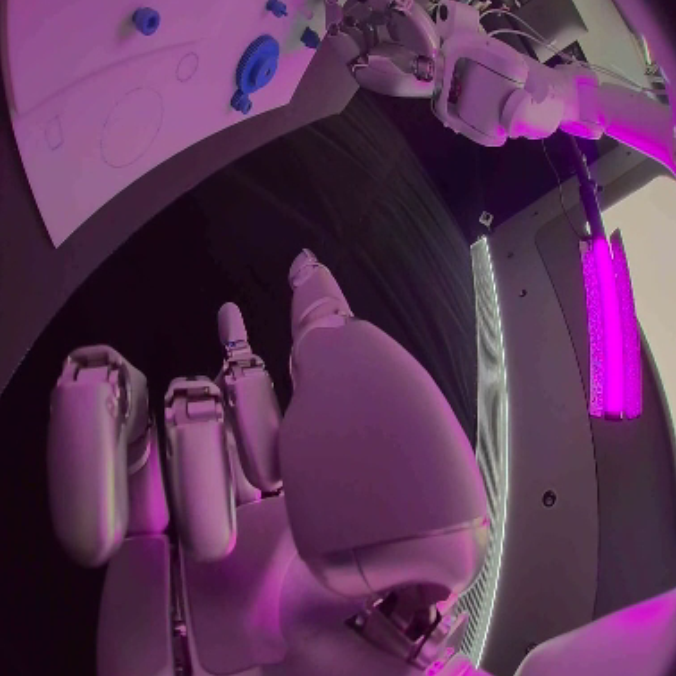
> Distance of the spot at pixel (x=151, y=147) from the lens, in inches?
6.3 in.
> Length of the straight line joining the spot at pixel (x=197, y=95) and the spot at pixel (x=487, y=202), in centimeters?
348.4 cm.
